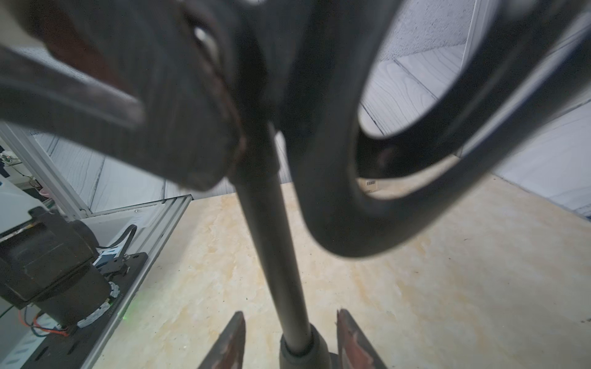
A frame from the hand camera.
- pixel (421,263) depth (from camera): 29.4cm
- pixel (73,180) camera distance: 54.8cm
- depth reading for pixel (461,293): 25.3cm
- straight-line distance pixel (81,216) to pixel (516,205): 97.5cm
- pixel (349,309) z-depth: 25.6cm
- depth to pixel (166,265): 36.6cm
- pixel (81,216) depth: 55.2cm
